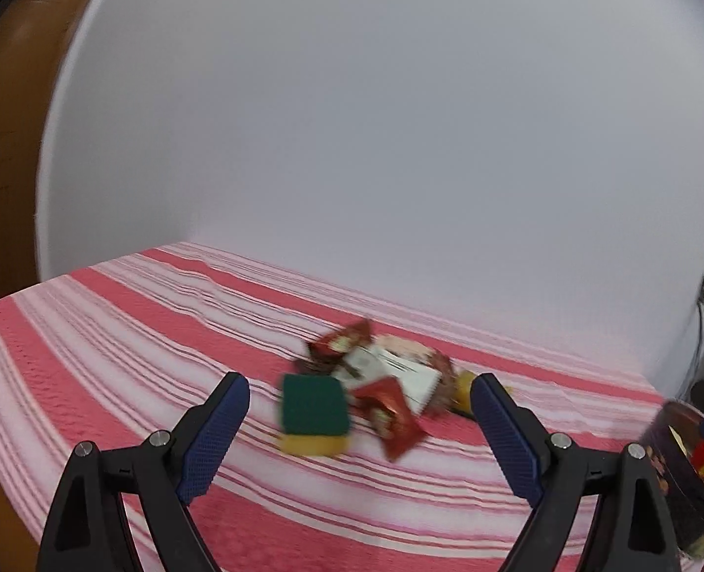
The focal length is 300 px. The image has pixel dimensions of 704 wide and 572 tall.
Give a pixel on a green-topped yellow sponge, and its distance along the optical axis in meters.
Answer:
[314, 415], 0.189 meters

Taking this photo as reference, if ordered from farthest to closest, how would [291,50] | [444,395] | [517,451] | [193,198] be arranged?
1. [193,198]
2. [291,50]
3. [444,395]
4. [517,451]

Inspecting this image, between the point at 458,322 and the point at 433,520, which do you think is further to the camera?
the point at 458,322

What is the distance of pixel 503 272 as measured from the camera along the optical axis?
491mm

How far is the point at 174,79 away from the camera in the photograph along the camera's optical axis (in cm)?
51.9

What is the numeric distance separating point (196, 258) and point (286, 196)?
0.659 ft

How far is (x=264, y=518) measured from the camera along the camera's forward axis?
0.419 feet

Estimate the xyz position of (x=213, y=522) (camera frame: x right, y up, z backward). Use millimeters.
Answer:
(-76, -127, -114)

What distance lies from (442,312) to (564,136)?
1.336 feet

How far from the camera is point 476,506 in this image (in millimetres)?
156

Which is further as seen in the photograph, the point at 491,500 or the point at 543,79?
the point at 543,79

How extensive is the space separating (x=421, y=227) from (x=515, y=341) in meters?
0.259

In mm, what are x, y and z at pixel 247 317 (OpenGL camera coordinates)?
(-124, -37, -348)

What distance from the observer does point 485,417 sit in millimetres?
90

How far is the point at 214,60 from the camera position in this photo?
488mm

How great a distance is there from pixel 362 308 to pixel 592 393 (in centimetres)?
39.1

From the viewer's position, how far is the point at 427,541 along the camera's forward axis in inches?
5.05

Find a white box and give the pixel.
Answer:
(395, 371)

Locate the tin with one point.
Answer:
(676, 485)

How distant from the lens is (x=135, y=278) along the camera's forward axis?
351 millimetres
